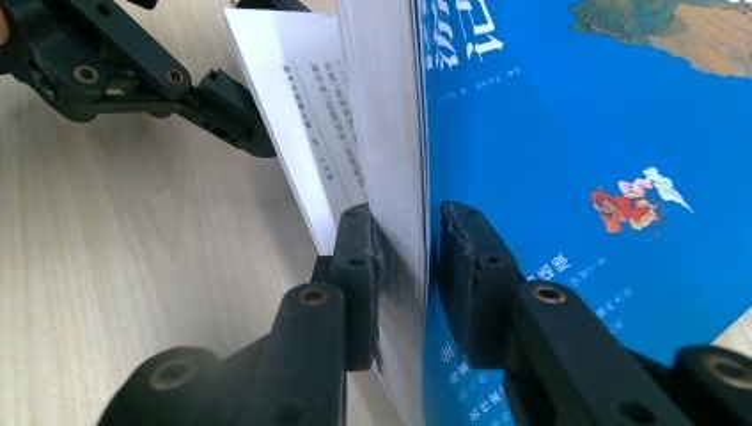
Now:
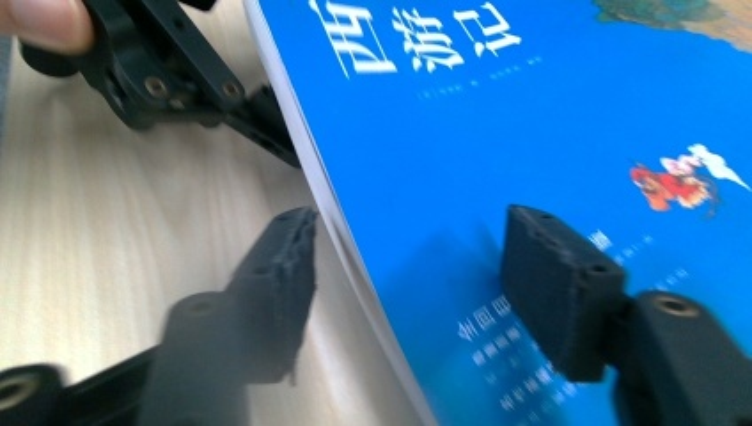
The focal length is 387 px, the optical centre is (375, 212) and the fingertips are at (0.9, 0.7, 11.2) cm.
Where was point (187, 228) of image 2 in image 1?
[180, 245]
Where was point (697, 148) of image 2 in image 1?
[651, 171]
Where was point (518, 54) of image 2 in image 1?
[501, 61]
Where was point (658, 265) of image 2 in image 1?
[607, 286]
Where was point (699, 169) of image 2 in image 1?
[651, 192]
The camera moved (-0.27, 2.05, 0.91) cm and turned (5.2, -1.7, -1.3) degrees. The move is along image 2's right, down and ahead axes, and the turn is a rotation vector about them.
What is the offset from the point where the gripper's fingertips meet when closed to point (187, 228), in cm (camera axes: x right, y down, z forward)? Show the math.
In image 1: (180, 245)
Lens distortion: small
Without the rotation = (180, 245) rotated by (-5.2, 1.7, 1.3) degrees = (191, 276)
Disparity in y = 276 − 228 = 48 px
Pixels from centre = 276 − 212 = 64 px
Depth = (focal length × move down − pixels from centre × move ahead) ÷ disparity = (387 × 2.05 − 64 × 0.91) ÷ 48 = (793.35 − 58.24) ÷ 48 = 735.11 ÷ 48 = 15.3 cm
Right of the camera = (x − centre x) × depth ÷ focal length = (187 − 375) × 15.3 ÷ 387 = -7.4 cm
Down from the camera = (y − centre y) × depth ÷ focal length = (228 − 212) × 15.3 ÷ 387 = 0.6 cm
From the fingertips = (right, down, depth) − fingertips = (-7.4, 0.6, 15.3) − (0.9, 0.7, 11.2) = (-8.3, -0.1, 4.1) cm
Between the fingers? no
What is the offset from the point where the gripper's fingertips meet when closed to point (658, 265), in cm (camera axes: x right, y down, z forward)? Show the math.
In image 1: (607, 286)
Lens distortion: small
Without the rotation = (607, 286) rotated by (-5.2, 1.7, 1.3) degrees = (626, 331)
Disparity in y = 331 − 265 = 66 px
Pixels from centre = 331 − 212 = 119 px
Depth = (focal length × move down − pixels from centre × move ahead) ÷ disparity = (387 × 2.05 − 119 × 0.91) ÷ 66 = (793.35 − 108.29) ÷ 66 = 685.06 ÷ 66 = 10.4 cm
Right of the camera = (x − centre x) × depth ÷ focal length = (658 − 375) × 10.4 ÷ 387 = 7.6 cm
Down from the camera = (y − centre y) × depth ÷ focal length = (265 − 212) × 10.4 ÷ 387 = 1.4 cm
From the fingertips = (right, down, depth) − fingertips = (7.6, 1.4, 10.4) − (0.9, 0.7, 11.2) = (6.7, 0.7, -0.8) cm
Between the fingers? no
